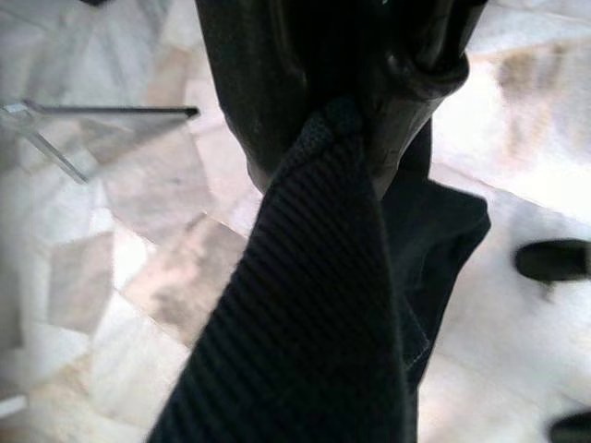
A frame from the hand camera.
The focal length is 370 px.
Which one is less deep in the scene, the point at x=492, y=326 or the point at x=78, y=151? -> point at x=492, y=326
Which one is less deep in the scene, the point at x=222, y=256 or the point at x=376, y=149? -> point at x=376, y=149
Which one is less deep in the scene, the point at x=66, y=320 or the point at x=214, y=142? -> point at x=214, y=142
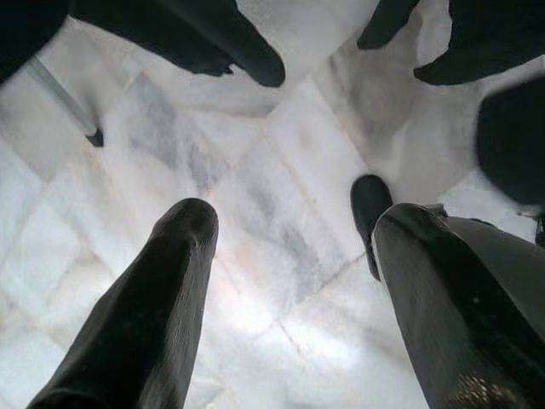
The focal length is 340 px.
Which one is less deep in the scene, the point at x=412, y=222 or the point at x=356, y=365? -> point at x=412, y=222
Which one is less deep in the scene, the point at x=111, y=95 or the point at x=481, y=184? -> point at x=481, y=184
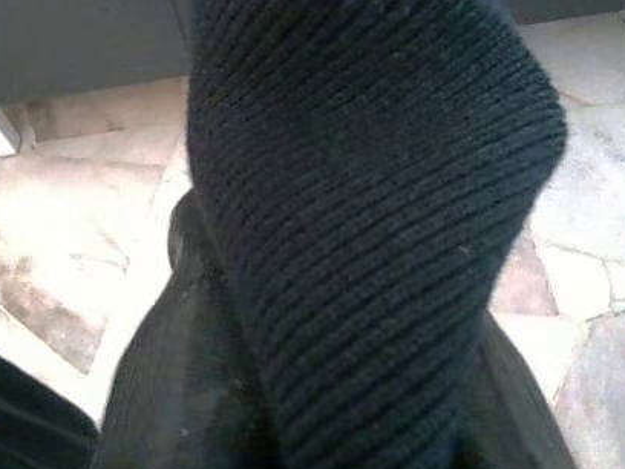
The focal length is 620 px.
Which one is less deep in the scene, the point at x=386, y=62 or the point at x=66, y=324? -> point at x=386, y=62
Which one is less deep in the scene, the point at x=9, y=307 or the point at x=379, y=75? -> point at x=379, y=75
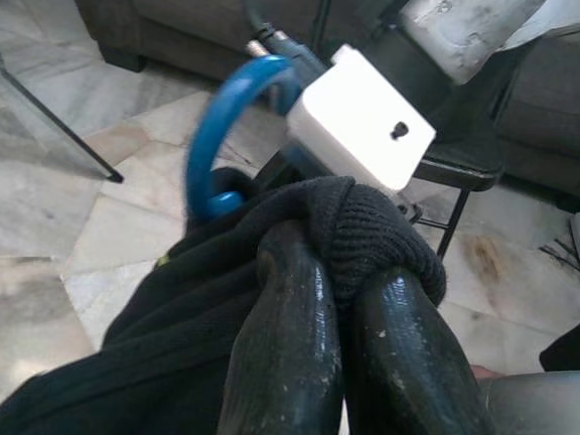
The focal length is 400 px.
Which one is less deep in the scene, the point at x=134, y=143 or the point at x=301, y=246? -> point at x=301, y=246
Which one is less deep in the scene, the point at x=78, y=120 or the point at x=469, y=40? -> point at x=469, y=40
